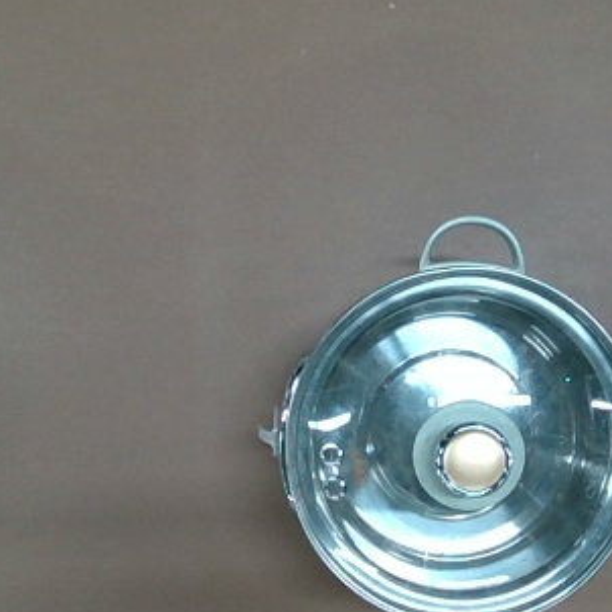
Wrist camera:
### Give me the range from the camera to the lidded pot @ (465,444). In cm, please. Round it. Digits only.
48

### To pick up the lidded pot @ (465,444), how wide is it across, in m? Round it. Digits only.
0.25

